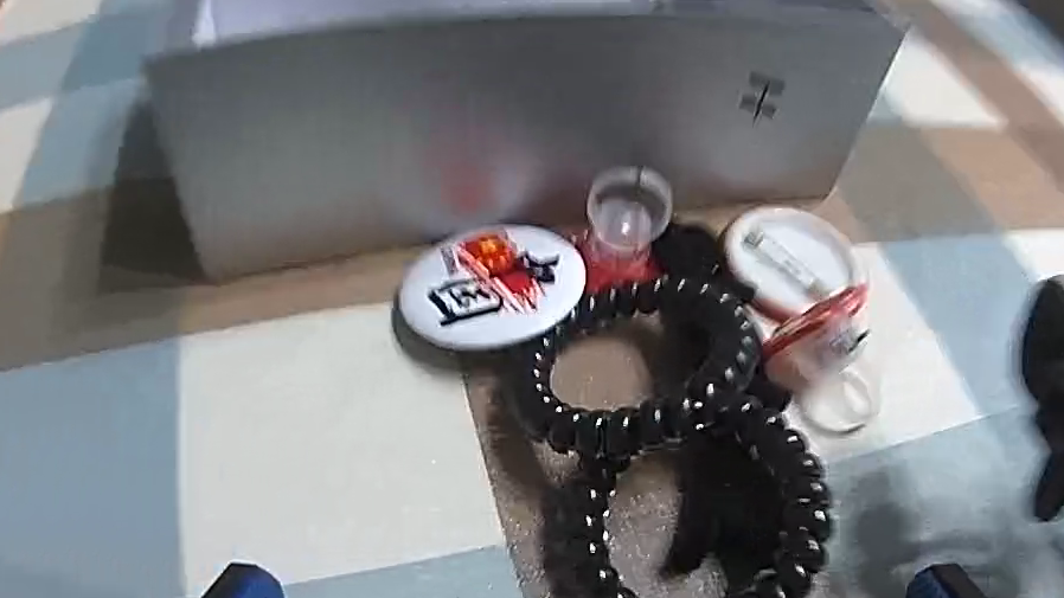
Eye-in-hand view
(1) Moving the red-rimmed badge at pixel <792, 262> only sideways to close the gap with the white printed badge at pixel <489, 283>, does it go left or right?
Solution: left
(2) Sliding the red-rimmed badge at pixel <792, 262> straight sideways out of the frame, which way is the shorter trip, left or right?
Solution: right
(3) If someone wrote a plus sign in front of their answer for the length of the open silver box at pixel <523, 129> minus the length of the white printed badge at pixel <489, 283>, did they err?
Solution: no
